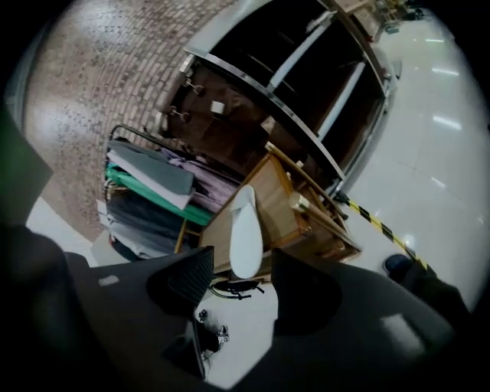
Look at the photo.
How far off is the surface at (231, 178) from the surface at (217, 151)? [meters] My estimate is 0.228 meters.
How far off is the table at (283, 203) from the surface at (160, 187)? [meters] My estimate is 0.519 meters.
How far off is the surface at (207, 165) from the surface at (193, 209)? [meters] My estimate is 0.247 meters.
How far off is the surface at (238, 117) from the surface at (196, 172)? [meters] My estimate is 0.335 meters.
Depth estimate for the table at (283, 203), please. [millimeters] It's about 258 millimeters away.
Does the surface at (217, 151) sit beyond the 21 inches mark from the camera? no
